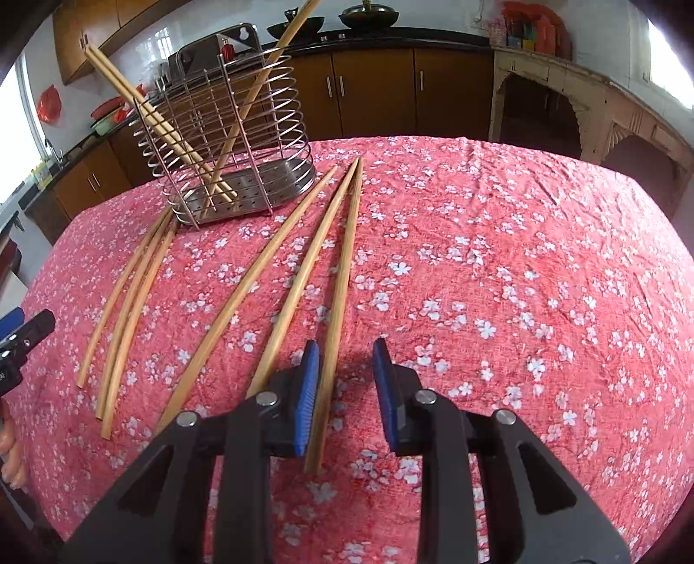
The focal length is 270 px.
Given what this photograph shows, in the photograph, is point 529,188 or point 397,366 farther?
point 529,188

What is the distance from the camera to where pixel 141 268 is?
0.189 metres

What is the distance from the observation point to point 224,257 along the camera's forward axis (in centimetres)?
18.8

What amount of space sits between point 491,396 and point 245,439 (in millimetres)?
109

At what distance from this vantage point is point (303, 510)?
3.31 inches

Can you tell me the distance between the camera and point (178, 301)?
166 millimetres

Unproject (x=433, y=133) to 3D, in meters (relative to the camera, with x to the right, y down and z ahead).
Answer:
(0.454, -0.778, 1.183)

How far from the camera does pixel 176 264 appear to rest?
0.632 ft

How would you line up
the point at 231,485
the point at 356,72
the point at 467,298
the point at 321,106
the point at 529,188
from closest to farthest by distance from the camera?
1. the point at 231,485
2. the point at 467,298
3. the point at 529,188
4. the point at 356,72
5. the point at 321,106

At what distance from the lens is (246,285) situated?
162 millimetres

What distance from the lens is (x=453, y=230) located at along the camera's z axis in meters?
0.181

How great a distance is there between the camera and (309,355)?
10.6cm

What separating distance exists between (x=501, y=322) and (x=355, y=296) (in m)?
0.086

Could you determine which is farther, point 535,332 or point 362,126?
point 362,126

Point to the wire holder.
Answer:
[234,143]

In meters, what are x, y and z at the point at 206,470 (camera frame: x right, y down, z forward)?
(-0.039, 0.052, 0.053)

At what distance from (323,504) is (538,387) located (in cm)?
11.8

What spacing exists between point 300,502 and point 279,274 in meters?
0.134
